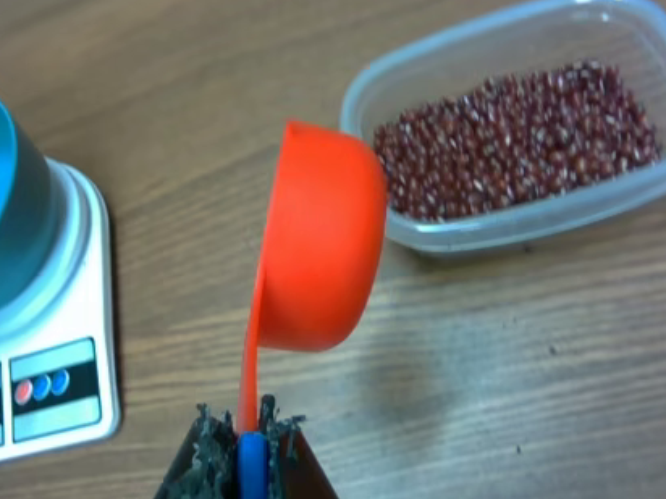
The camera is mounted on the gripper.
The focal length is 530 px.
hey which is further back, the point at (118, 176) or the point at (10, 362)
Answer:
The point at (118, 176).
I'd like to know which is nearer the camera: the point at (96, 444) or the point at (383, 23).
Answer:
The point at (96, 444).
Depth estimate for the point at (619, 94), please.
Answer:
About 0.292 m.
